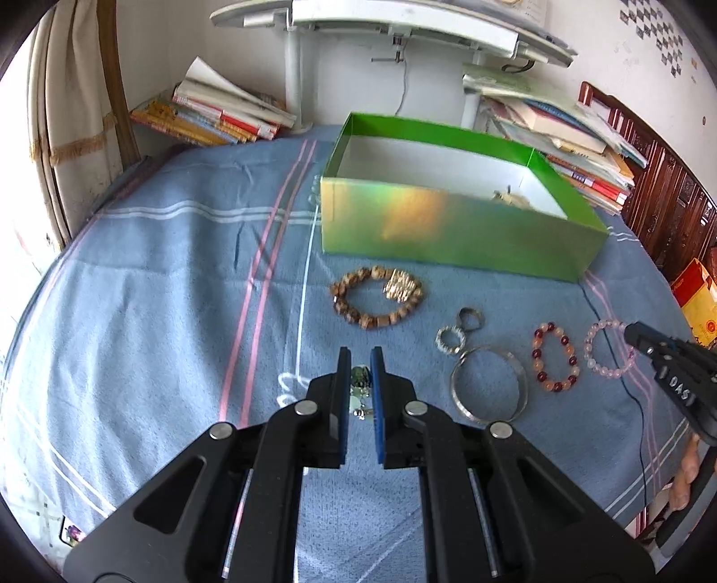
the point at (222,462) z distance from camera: 5 cm
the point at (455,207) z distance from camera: 19 cm
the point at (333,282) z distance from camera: 22 cm
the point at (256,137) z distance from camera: 40 cm
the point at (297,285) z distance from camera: 22 cm
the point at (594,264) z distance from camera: 26 cm
